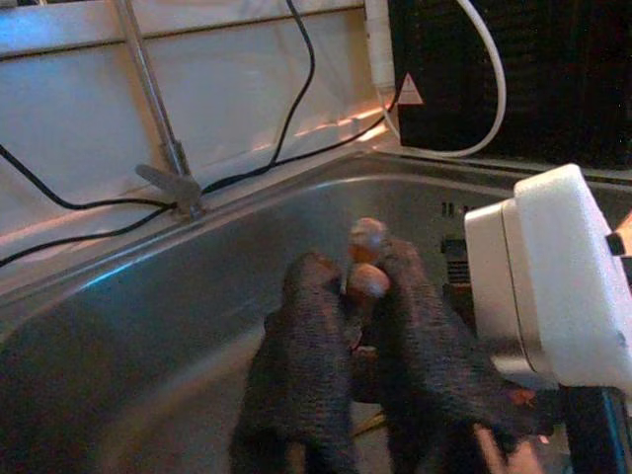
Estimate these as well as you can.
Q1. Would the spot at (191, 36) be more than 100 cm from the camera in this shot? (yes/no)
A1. no

